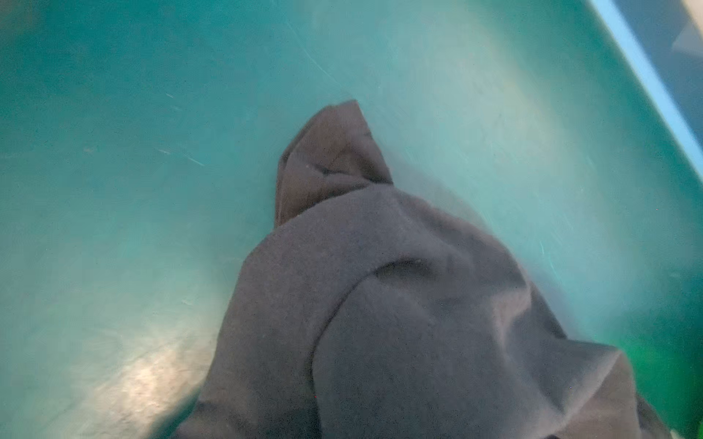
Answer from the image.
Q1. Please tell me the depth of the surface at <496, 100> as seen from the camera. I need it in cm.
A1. 22.4 cm

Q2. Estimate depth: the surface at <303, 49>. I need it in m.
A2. 0.174 m

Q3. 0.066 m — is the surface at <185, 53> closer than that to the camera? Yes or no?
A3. No

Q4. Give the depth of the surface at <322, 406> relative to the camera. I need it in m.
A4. 0.123 m

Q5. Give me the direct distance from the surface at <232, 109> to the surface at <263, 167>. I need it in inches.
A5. 1.6 in

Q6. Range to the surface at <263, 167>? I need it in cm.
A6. 16.3 cm

